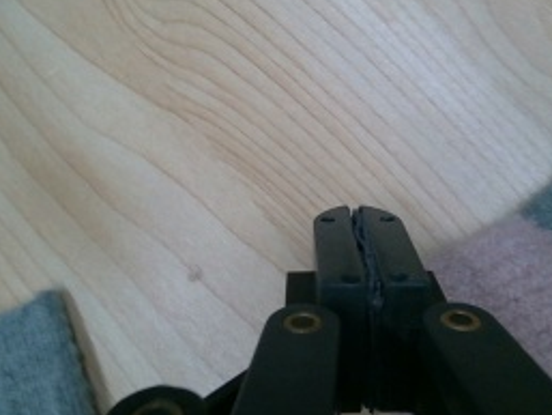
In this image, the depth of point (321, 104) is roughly 5.3 in.
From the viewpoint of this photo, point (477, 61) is 5.0 in away.
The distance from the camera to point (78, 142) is 5.8 in.
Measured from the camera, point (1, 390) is 5.1 in away.
